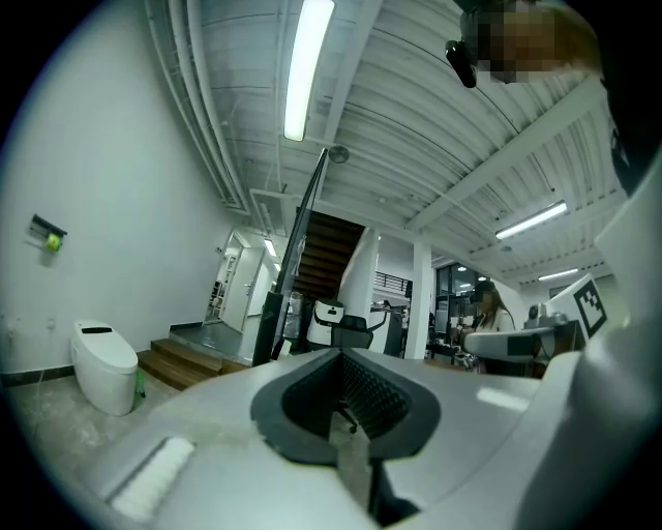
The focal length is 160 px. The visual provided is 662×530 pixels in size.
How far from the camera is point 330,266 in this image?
10.713ft

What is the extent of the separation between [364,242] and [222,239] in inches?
107.30

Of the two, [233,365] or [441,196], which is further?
[441,196]

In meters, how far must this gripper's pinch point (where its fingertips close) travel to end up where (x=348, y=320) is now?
1.832

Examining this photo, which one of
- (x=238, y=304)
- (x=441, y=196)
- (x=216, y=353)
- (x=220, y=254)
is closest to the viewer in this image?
(x=216, y=353)

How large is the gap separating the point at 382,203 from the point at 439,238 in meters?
1.346

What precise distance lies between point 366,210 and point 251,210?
2.054 metres

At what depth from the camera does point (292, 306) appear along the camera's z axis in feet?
8.642

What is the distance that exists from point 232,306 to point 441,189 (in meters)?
4.521

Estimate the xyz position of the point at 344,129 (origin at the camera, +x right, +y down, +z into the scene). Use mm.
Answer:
(128, -1403, 1300)

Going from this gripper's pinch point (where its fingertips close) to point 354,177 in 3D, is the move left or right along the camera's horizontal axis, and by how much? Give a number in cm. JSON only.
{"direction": "right", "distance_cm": 27.8}

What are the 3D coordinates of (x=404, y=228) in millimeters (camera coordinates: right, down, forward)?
(1199, -635, 2415)

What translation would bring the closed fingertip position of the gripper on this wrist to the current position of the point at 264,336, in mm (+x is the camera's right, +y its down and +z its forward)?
(-158, 102, 201)

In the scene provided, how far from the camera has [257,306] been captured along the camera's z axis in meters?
3.803

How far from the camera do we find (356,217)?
7.724ft

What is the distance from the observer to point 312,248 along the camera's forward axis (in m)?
3.062

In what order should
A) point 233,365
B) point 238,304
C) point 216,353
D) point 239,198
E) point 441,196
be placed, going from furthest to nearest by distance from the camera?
point 238,304 > point 239,198 > point 441,196 > point 216,353 > point 233,365

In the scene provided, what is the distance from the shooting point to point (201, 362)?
127.1cm

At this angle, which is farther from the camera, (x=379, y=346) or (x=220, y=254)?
(x=220, y=254)

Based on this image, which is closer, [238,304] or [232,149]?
[232,149]

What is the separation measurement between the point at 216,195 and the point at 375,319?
130.66 inches

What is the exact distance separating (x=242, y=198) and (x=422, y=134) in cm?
250.2

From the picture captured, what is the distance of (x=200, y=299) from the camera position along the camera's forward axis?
88.85 inches

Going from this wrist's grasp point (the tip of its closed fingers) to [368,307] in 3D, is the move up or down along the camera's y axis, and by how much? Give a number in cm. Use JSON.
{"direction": "down", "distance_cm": 55.9}

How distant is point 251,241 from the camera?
3761mm

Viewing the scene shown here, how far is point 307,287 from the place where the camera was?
11.031 feet

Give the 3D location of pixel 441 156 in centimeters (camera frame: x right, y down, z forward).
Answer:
(117.1, -118.6, 127.9)
